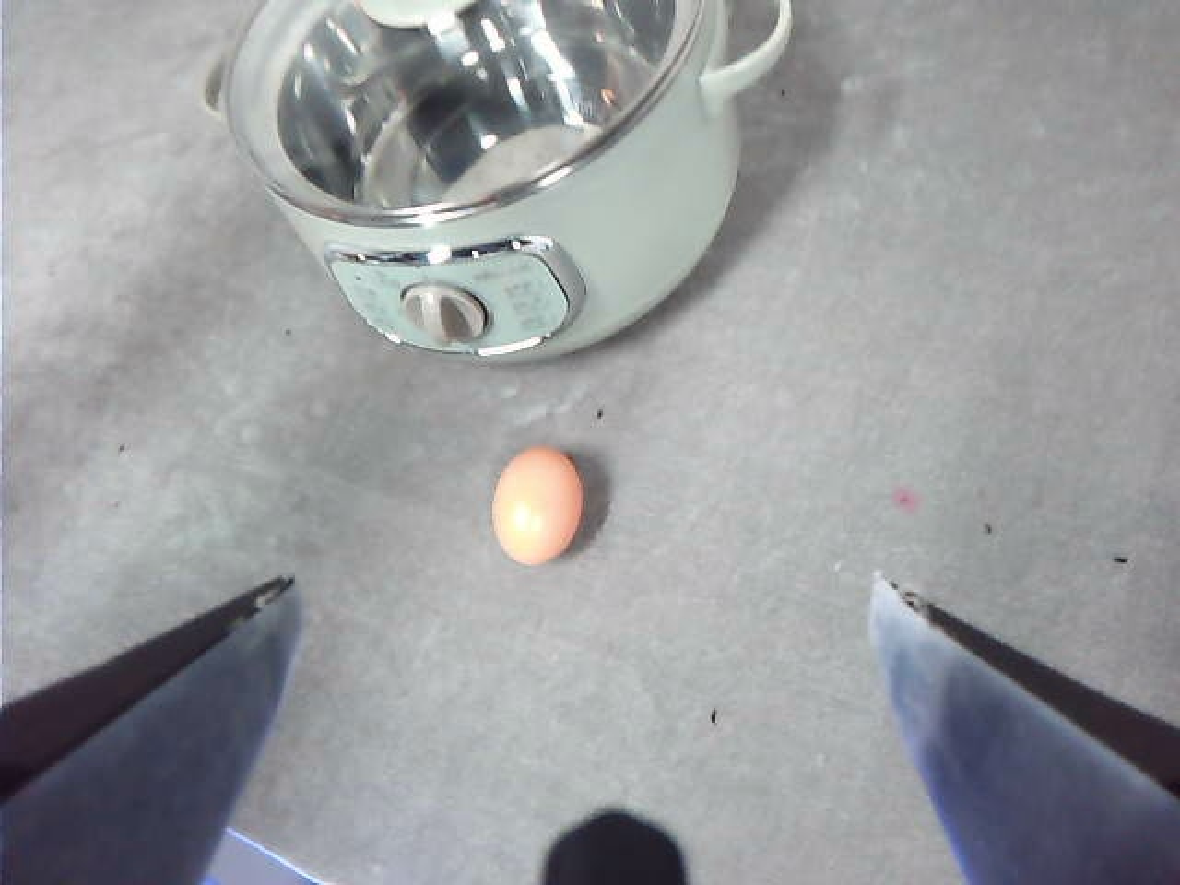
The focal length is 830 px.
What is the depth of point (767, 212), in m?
0.476
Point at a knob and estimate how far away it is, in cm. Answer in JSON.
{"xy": [439, 308], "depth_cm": 37.5}
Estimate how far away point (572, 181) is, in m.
0.344
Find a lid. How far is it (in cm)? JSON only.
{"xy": [371, 120], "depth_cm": 46.5}
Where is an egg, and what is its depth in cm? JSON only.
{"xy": [539, 489], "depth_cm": 39.3}
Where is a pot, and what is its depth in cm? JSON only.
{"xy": [530, 220], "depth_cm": 35.2}
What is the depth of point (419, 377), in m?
0.483
